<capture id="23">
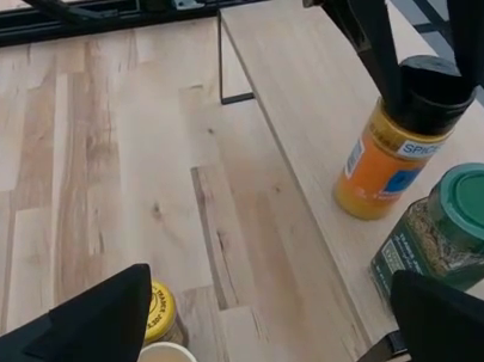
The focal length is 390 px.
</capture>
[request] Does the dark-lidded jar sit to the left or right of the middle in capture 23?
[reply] right
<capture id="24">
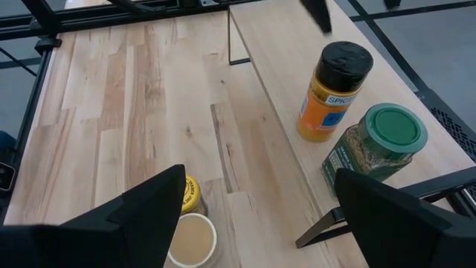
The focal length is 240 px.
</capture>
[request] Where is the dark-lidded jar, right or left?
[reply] right
